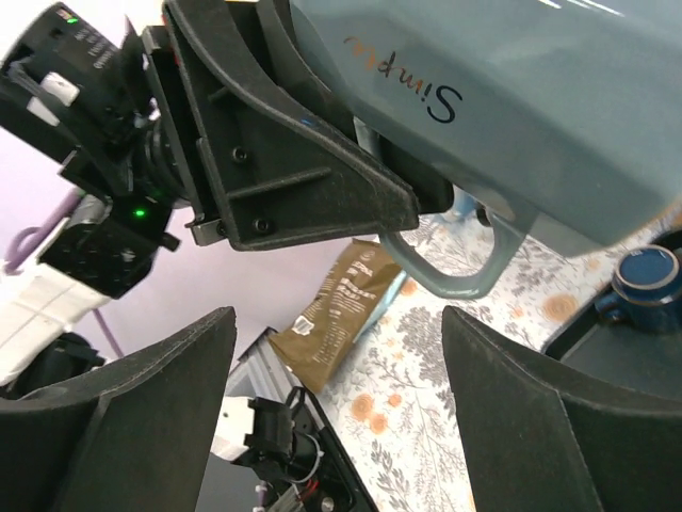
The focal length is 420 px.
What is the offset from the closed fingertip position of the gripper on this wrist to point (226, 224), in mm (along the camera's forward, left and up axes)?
(26, 47, 34)

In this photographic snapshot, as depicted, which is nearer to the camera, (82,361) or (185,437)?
(185,437)

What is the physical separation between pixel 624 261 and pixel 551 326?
12.5 centimetres

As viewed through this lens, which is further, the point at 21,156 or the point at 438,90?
the point at 21,156

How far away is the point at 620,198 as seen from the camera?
95mm

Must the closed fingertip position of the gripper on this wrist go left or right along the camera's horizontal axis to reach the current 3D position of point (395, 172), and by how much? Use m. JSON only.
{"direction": "right", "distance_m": 0.020}

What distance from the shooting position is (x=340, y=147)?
13.9 cm

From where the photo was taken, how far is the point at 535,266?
56.8cm

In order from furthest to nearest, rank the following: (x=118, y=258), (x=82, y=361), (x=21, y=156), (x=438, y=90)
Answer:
(x=21, y=156) > (x=82, y=361) > (x=118, y=258) > (x=438, y=90)

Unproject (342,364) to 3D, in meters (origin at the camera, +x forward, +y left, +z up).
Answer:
(0.689, -0.002, -0.170)

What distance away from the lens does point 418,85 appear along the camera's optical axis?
107 mm

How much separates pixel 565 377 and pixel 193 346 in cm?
8.7

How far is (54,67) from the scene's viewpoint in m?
0.198

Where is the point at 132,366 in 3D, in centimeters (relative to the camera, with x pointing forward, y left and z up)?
(9.1, 4.5, -2.3)

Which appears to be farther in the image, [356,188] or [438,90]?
[356,188]

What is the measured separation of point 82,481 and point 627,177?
117 millimetres

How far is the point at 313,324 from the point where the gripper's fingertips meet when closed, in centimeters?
60.4

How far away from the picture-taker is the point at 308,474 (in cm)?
58.1

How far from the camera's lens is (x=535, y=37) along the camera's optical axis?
88mm

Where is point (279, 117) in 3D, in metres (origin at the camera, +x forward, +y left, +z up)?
(0.145, 0.021, 0.049)

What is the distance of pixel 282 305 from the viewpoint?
856 mm

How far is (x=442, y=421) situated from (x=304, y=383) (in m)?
0.224

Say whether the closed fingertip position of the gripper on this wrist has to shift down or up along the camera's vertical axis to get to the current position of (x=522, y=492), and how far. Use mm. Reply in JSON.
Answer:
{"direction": "down", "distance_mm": 28}

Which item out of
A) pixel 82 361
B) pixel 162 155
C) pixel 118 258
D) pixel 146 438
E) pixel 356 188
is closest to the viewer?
pixel 146 438

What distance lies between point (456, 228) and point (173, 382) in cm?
65.3

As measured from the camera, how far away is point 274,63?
0.562ft

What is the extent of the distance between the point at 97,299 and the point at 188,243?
1.435ft
